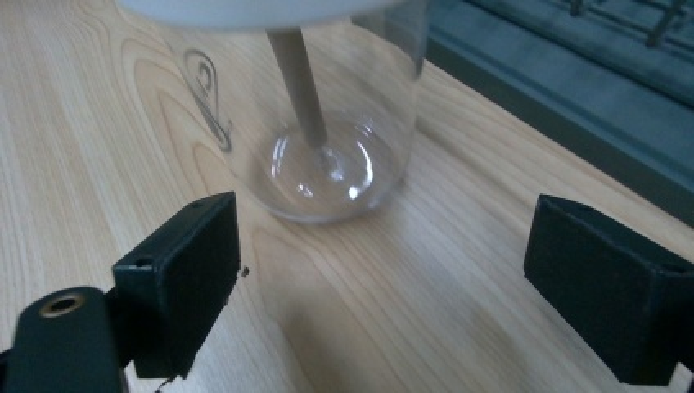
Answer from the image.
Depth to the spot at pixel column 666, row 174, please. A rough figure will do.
13 cm

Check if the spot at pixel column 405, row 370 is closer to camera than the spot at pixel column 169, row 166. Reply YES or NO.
YES

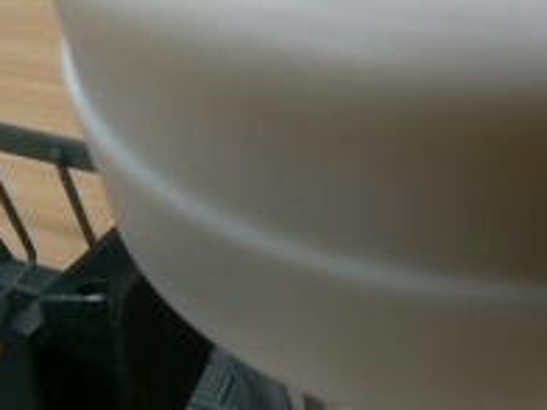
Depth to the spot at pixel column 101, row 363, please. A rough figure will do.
7 cm

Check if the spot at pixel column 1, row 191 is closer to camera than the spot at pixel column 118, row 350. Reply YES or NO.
NO

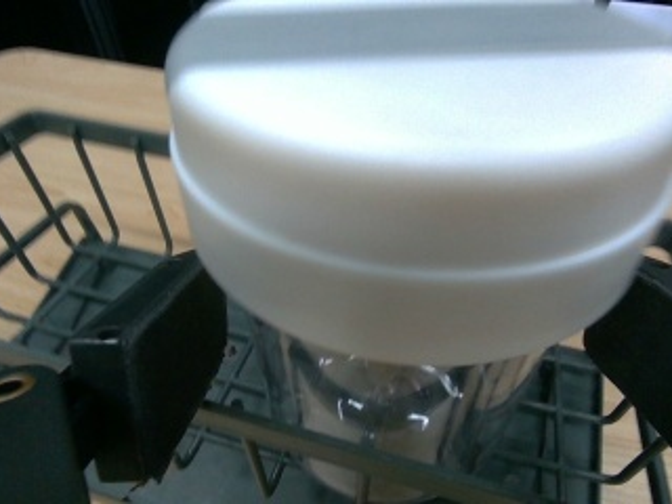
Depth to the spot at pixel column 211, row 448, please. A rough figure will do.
17 cm

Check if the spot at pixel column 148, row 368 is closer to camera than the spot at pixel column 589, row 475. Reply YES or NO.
YES

